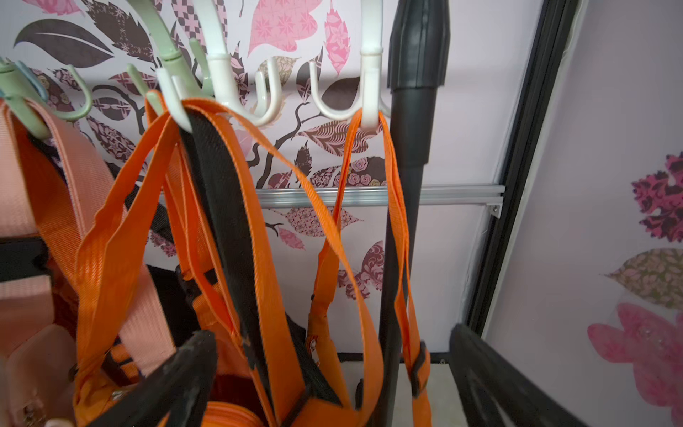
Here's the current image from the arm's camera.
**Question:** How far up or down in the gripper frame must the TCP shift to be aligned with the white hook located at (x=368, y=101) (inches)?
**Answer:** Go 3.0 inches up.

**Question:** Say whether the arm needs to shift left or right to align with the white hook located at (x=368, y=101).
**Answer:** From what I can see, right.

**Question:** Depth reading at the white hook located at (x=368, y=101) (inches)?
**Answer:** I'd say 5.2 inches.

